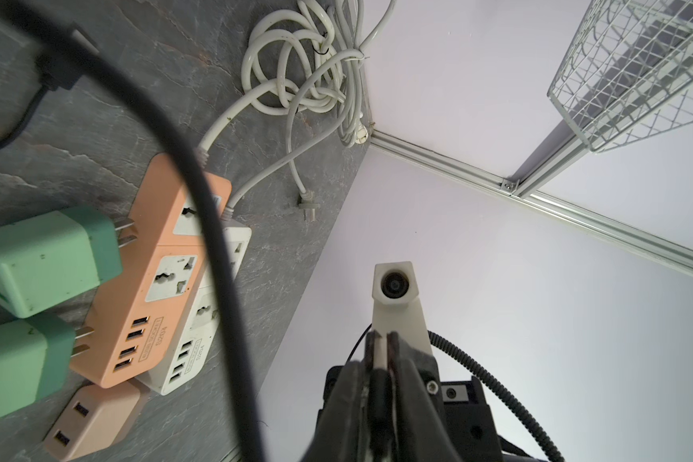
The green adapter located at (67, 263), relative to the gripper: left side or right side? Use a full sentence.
To grasp the green adapter located at (67, 263), the jaws have to slide left.
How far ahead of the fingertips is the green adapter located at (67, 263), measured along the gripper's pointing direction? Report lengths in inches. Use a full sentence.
In the pointing direction, the distance still to close between the jaws and the green adapter located at (67, 263) is 2.3 inches.
